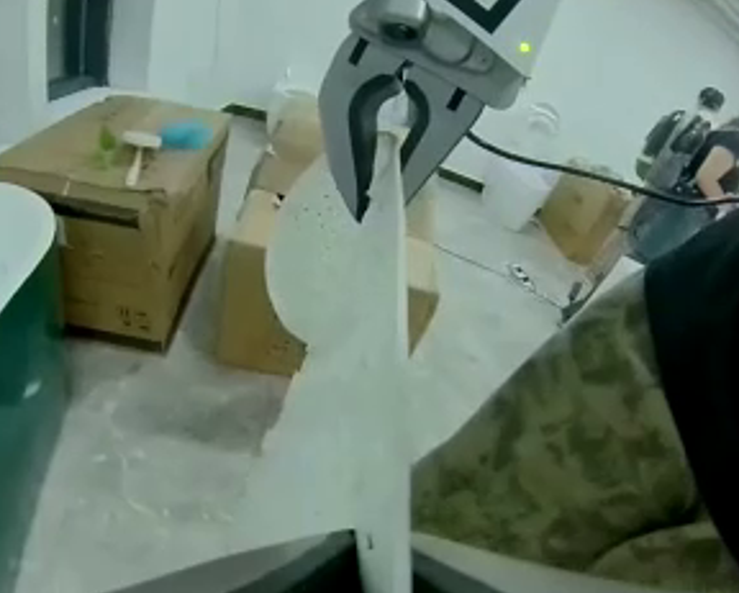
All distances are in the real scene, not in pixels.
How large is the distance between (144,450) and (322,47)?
297.1cm

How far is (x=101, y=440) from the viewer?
2.828ft

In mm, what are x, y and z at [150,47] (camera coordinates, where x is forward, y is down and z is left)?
(1634, -1274, 1079)

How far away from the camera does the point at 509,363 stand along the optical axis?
1.72 metres

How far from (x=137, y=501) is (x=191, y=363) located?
0.47 meters

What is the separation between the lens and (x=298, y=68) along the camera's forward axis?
9.232 ft

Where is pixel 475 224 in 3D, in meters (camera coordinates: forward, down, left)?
(2.876, -0.549, -0.800)

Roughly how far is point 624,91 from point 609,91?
0.15 meters

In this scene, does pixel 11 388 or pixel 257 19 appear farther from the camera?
pixel 257 19

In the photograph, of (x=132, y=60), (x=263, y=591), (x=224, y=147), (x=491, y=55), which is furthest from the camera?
(x=132, y=60)

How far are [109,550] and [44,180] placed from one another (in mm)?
885

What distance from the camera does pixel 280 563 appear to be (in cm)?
8.1

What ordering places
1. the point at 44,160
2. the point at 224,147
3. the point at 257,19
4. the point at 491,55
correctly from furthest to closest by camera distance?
the point at 257,19, the point at 224,147, the point at 44,160, the point at 491,55

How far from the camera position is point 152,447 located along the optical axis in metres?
0.90

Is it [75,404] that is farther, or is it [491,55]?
[75,404]

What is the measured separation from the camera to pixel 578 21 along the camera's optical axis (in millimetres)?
2575

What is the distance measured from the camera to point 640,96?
285.6 cm

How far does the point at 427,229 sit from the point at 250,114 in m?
2.56

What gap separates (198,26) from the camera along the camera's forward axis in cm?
210.0

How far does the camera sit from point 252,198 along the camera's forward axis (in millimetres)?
1069

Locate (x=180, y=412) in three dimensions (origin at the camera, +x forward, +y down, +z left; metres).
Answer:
(1.009, 0.325, 0.541)

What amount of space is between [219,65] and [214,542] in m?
3.16
